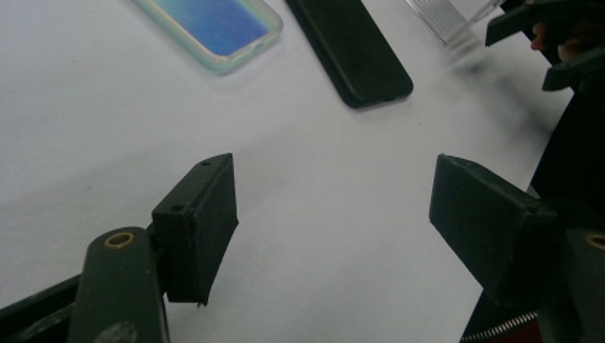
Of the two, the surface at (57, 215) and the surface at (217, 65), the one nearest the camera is the surface at (57, 215).
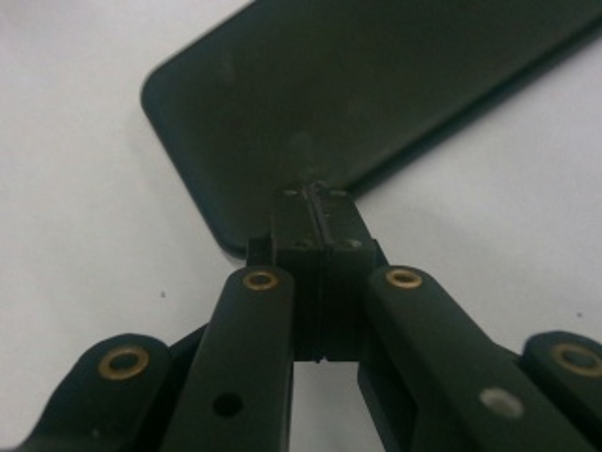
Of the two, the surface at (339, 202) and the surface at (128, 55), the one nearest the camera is the surface at (339, 202).
